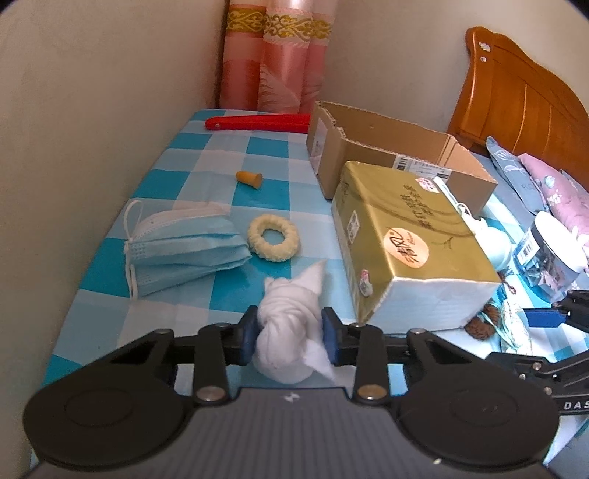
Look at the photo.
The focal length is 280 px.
Relative to the knotted white cloth at (291, 324), how far back does the folded blue face mask at (180, 251) sit? A rough figure will do. Spell it out.
Answer:
Forty-seven millimetres
Any idea how far the cream scrunchie at (273, 238) is from the gold tissue pack at (409, 239)? A rough figure will do. Spell it out.
Answer:
One hundred nine millimetres
Tell me if the gold tissue pack at (409, 239) is nearer to the camera than 70 millimetres. Answer yes or no.
Answer:
No
Where along the depth axis is the open cardboard box at (386, 154), counting from the camera? A rough figure will do. Spell it out.
Answer:
Two hundred thirty-four millimetres
Which is nearer to the camera, would you say: the cream scrunchie at (273, 238) or the small orange cone at (250, 179)?
Answer:
The cream scrunchie
Which is farther out, the spot at pixel (260, 375) or the checked desk at (176, 313)?
Answer:
The checked desk at (176, 313)
